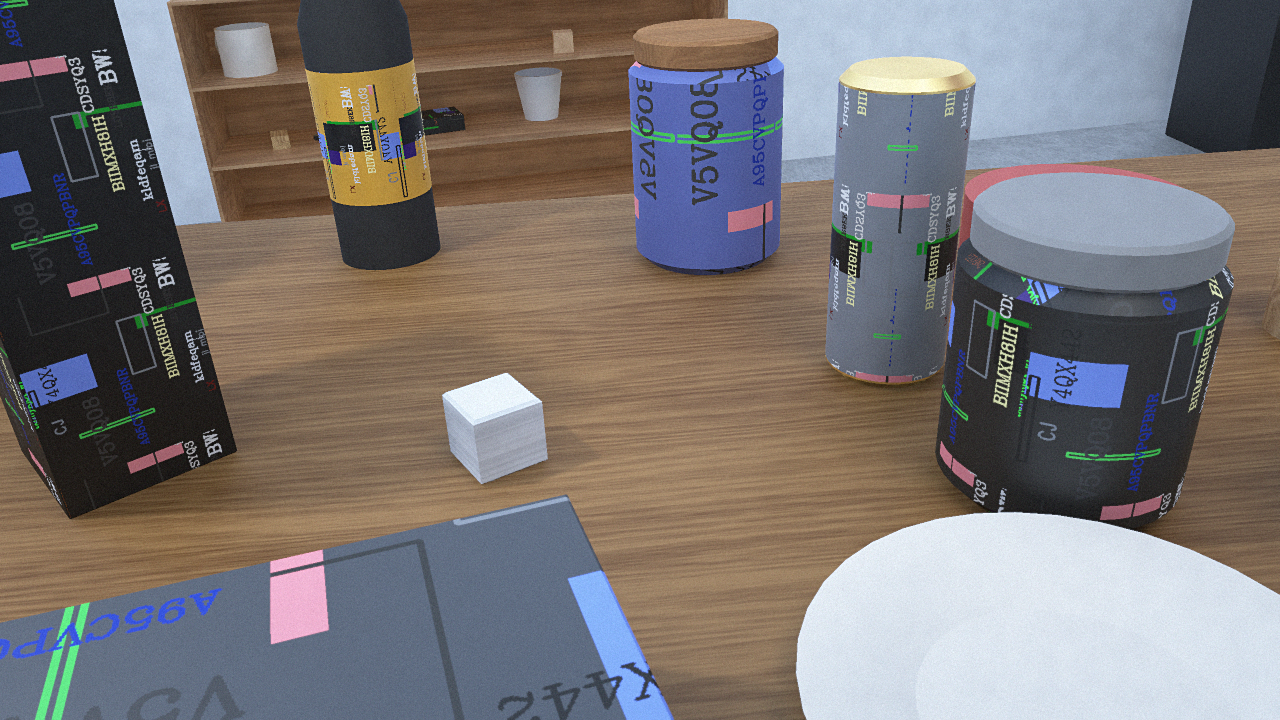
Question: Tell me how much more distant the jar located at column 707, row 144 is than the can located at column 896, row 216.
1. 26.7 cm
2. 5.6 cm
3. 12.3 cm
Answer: 3

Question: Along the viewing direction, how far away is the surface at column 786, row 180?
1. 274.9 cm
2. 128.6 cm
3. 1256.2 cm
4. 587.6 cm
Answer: 1

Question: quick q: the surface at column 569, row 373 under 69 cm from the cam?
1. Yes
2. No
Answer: 1

